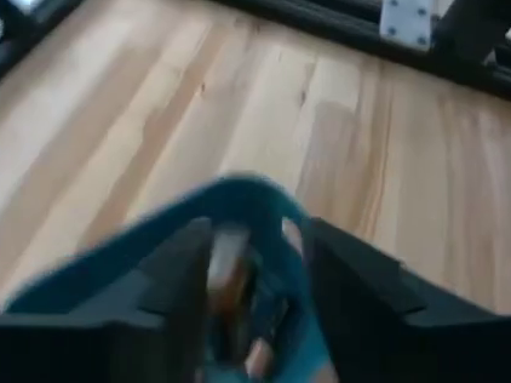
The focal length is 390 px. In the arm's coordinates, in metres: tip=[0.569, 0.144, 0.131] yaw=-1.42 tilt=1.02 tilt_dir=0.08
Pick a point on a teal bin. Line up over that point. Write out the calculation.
Teal bin: at (243, 200)
Where the gripper would land: (217, 349)
Gap right in the image: about 0.011 m
Gap up in the image: about 0.074 m
Image right, in the arm's axes = (cos(yaw), sin(yaw)) = (cos(-1.42), sin(-1.42)) = (0.150, -0.989)
Image up, in the arm's axes = (-sin(yaw), cos(yaw)) = (0.989, 0.150)
Move = gap right * image right + gap up * image up = 0.011 * (0.150, -0.989) + 0.074 * (0.989, 0.150) = (0.075, 0.000) m
Target = tip + move = (0.569, 0.144) + (0.075, 0.000) = (0.644, 0.144) m
Length of the move = sqrt(0.075^2 + 0.000^2) = 0.075 m
Lined up before the move (within 0.02 m)? 0.075 >= 0.02, so no
